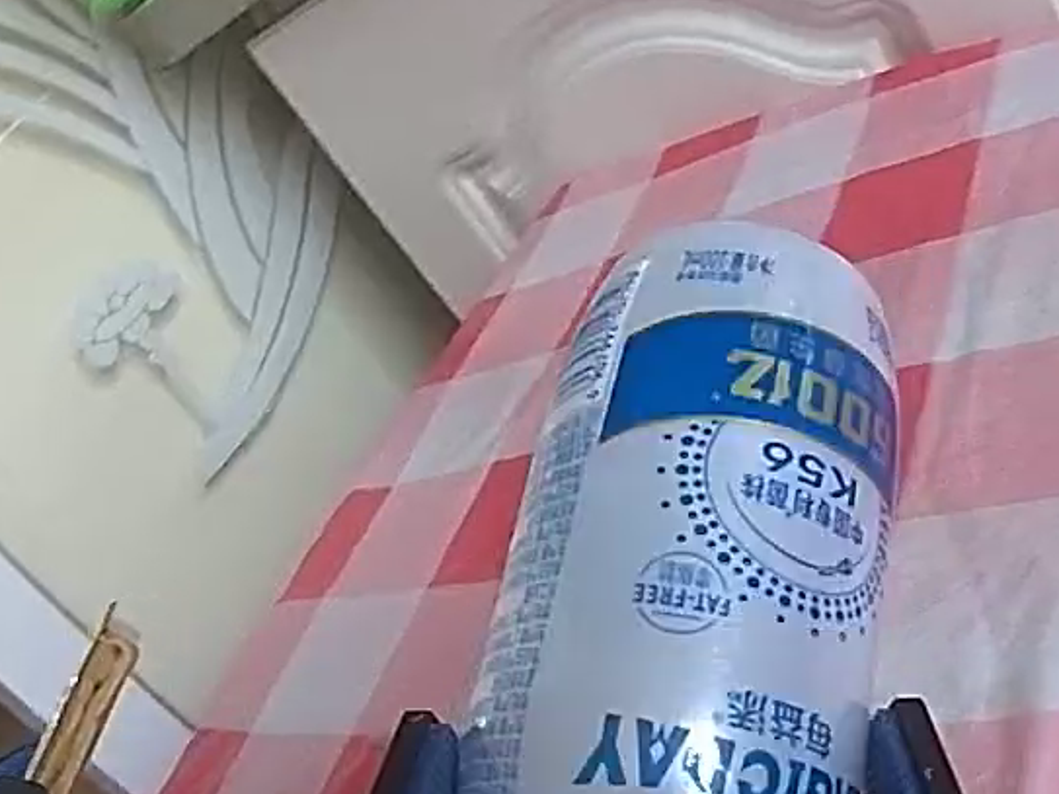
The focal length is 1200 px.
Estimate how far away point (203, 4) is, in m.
0.553
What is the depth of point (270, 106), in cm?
69.3
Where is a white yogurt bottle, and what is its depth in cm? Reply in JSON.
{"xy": [675, 691], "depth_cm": 10.5}
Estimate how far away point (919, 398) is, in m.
0.305
